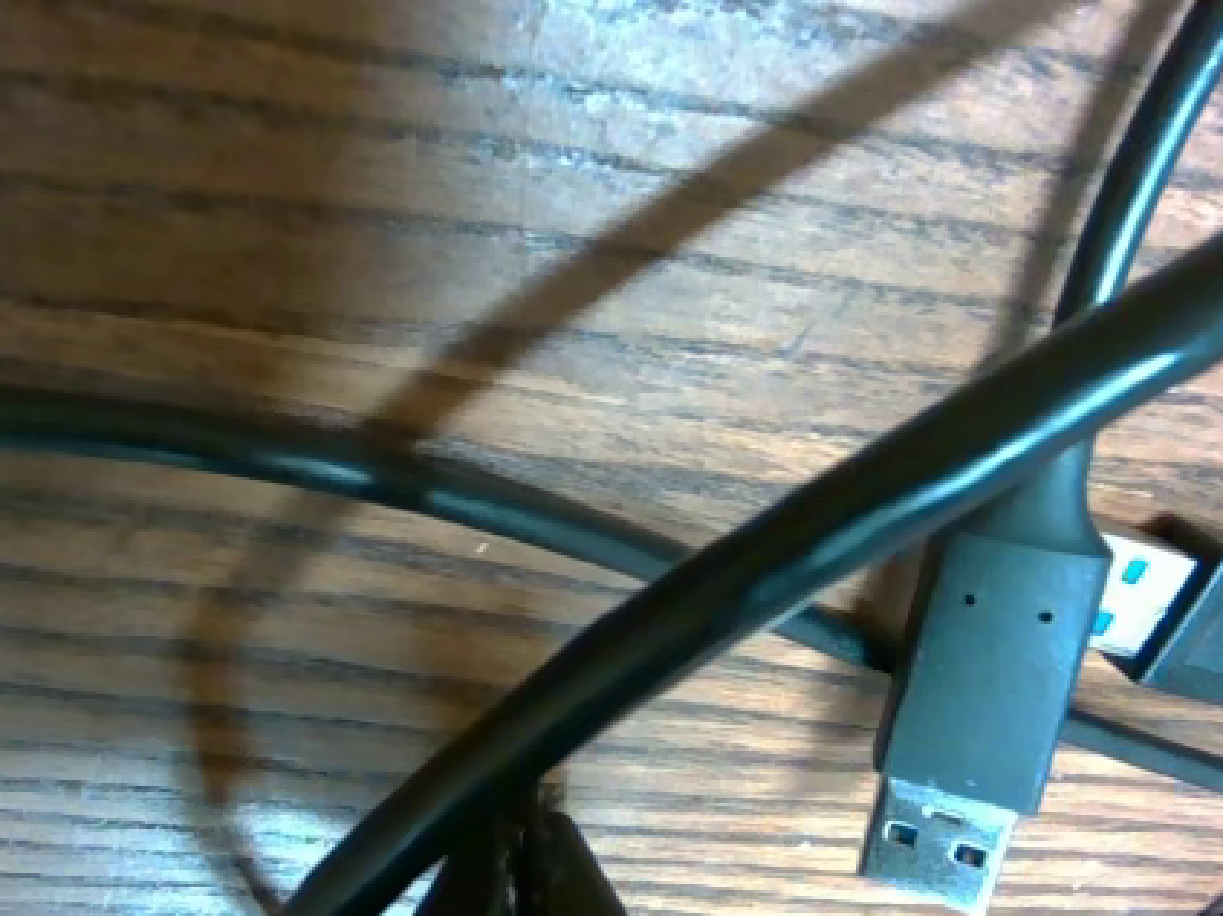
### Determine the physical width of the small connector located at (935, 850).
The small connector located at (935, 850) measures 12 millimeters across.

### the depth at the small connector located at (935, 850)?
The estimated depth of the small connector located at (935, 850) from the camera is 88 millimeters.

